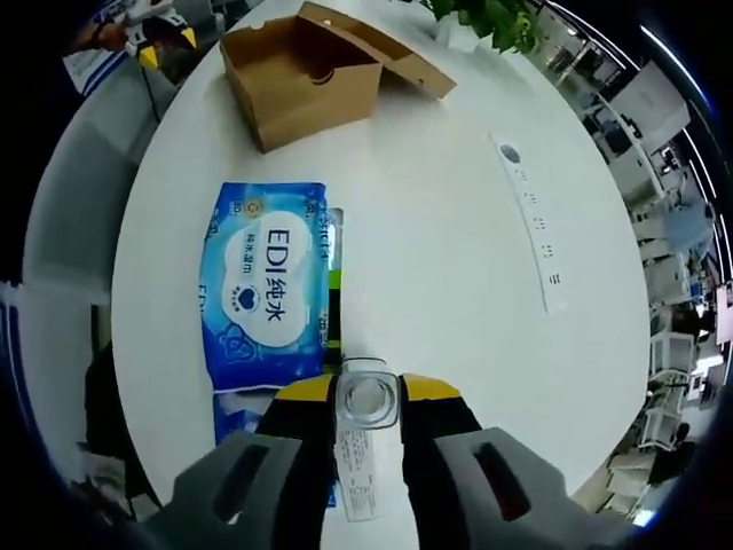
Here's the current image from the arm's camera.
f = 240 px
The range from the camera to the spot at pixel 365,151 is 268 millimeters.
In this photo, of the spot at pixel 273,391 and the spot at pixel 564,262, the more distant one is the spot at pixel 564,262.
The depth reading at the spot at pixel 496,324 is 238 millimeters.
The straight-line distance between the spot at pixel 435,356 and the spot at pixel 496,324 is 82 millimeters.
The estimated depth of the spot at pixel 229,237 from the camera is 183 millimeters.
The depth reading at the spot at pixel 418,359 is 218 millimeters.
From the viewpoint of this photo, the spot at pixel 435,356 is 221 millimeters away.
